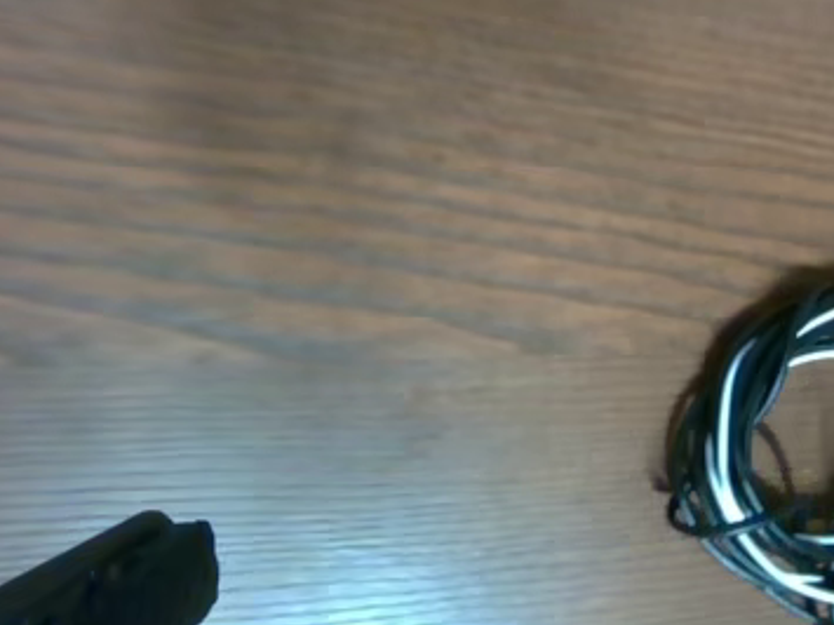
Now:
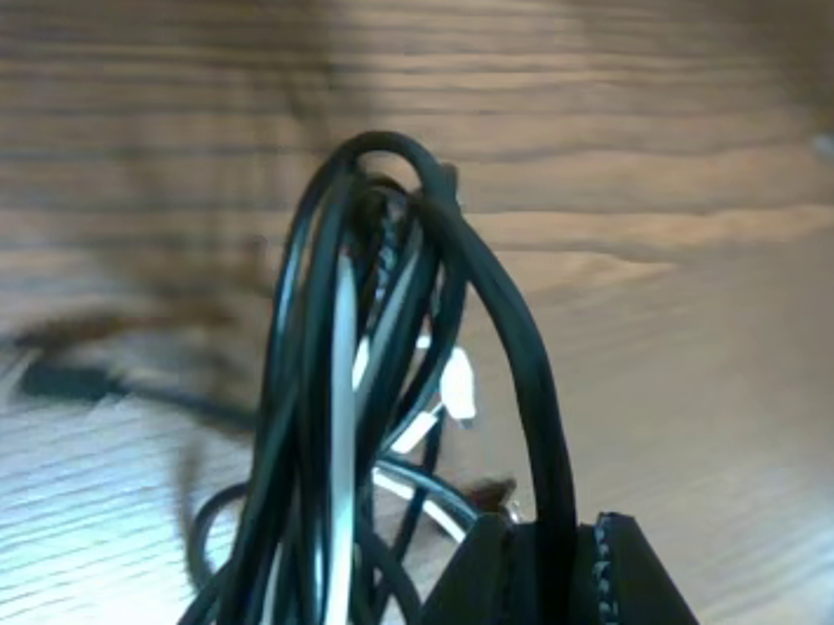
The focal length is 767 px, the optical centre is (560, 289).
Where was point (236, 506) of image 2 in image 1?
[758, 453]
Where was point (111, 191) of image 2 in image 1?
[731, 220]
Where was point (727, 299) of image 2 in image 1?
out of view
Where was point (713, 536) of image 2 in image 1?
out of view
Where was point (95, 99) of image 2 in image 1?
[734, 159]
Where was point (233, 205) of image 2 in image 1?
[794, 241]
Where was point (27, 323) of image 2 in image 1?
[674, 299]
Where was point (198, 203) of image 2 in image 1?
[775, 236]
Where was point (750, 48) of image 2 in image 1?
out of view
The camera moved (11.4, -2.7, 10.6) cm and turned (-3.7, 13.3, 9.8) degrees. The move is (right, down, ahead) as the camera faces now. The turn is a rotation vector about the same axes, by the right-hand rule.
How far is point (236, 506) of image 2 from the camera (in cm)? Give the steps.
Match in image 1: (758, 453)
Lens distortion: small
Without the rotation = (758, 453) rotated by (3.7, -13.3, -9.8) degrees = (595, 378)
Parallax in x = 595 - 236 = 359 px
Pixels from centre = 595 - 560 = 35 px
Depth = (focal length × move right - pixels from centre × move ahead) / parallax = (767 × 11.4 - 35 × 10.6) / 359 = (8743.8 - 371) / 359 = 8372.8 / 359 = 23.3 cm
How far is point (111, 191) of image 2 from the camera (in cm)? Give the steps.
Match in image 1: (731, 220)
Lens distortion: small
Without the rotation = (731, 220) rotated by (3.7, -13.3, -9.8) degrees = (534, 159)
Parallax in x = 534 - 111 = 423 px
Pixels from centre = 534 - 560 = -26 px
Depth = (focal length × move right - pixels from centre × move ahead) / parallax = (767 × 11.4 - (-26) × 10.6) / 423 = (8743.8 - (-275.6)) / 423 = 9019.4 / 423 = 21.3 cm
